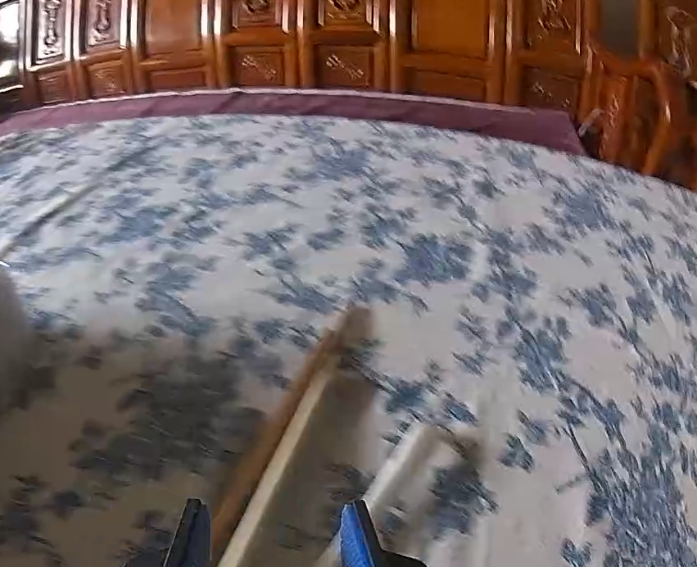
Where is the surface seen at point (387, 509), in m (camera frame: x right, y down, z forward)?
(0.018, 0.089, 0.188)

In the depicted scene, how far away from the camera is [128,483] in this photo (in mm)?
191

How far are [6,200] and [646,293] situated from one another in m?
0.60

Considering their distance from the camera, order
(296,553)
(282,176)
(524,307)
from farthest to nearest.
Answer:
(282,176), (524,307), (296,553)

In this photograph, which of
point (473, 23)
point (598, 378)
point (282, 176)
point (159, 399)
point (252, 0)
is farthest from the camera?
point (252, 0)

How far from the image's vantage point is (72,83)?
4.299 ft

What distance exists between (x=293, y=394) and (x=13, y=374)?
16.1 cm

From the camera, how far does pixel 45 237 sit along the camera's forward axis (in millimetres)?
373

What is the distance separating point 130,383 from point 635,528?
10.13 inches

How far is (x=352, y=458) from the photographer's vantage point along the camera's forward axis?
20.8 cm

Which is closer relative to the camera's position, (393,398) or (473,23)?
(393,398)

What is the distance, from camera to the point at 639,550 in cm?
17.0

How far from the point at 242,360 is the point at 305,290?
0.07 m

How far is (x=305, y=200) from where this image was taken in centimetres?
40.6

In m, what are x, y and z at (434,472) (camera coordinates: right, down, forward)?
(0.038, 0.079, 0.203)

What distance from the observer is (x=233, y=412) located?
226 mm

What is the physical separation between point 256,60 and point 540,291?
109.9cm

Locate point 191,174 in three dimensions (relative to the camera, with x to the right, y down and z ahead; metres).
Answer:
(-0.144, -0.108, 0.458)

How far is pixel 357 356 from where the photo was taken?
0.26 meters

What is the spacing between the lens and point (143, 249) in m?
0.35

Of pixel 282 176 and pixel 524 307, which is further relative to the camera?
pixel 282 176

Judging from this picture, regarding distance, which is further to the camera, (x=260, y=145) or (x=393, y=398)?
(x=260, y=145)

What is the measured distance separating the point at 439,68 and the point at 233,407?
1072mm
